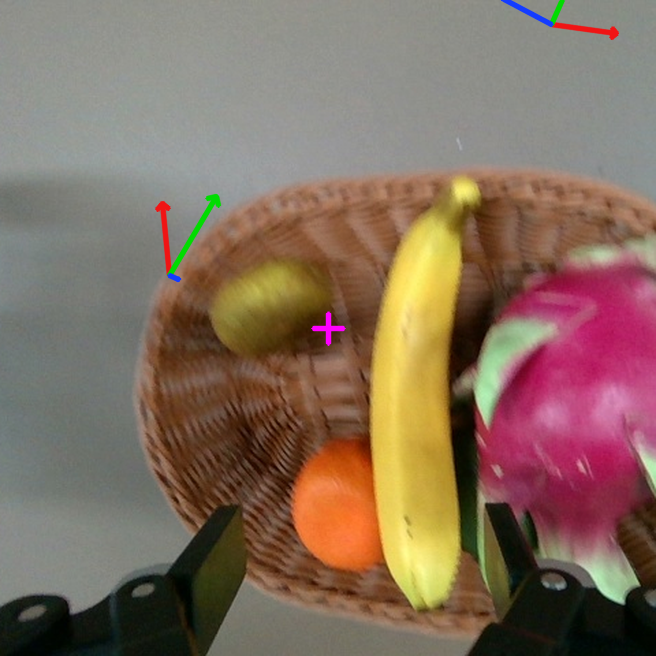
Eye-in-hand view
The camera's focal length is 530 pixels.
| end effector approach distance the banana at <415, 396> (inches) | 4.1 |
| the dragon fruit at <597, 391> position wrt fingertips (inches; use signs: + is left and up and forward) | -3.4, +1.2, +1.6 |
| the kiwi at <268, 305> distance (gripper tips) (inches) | 6.2 |
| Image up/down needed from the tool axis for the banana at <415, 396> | up |
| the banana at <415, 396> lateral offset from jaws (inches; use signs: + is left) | -0.8 |
